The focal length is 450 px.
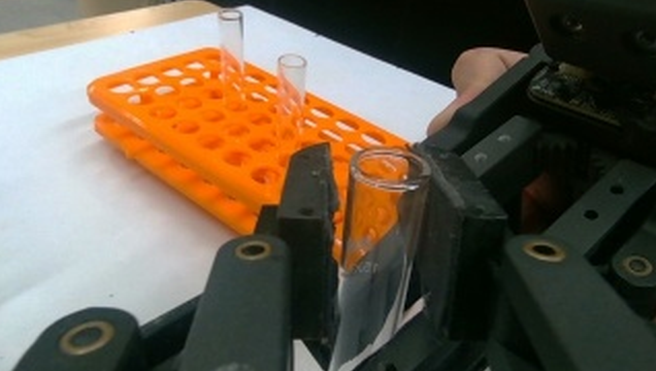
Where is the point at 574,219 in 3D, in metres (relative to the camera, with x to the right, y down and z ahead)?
(0.058, 0.008, 0.106)

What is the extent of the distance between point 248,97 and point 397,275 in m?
0.273

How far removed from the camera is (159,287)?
0.807 ft

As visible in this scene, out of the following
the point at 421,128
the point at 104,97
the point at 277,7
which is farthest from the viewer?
the point at 277,7

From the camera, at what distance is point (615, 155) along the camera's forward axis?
0.390 feet

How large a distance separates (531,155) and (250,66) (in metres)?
0.285

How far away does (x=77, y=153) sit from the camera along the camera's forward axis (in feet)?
1.052

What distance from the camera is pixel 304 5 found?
52.57 inches

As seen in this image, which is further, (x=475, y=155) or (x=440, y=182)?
(x=475, y=155)

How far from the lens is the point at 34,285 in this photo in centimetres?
23.3

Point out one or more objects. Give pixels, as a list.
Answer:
- glass test tube (380, 238)

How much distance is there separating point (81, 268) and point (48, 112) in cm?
17.3

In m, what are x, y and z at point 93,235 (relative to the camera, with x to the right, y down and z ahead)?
(-0.139, 0.030, 0.265)

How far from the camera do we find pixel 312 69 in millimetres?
500

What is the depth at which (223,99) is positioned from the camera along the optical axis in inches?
12.61

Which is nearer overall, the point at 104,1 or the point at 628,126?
the point at 628,126

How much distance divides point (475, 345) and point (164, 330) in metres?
0.064

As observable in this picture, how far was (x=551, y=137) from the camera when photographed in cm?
13.0
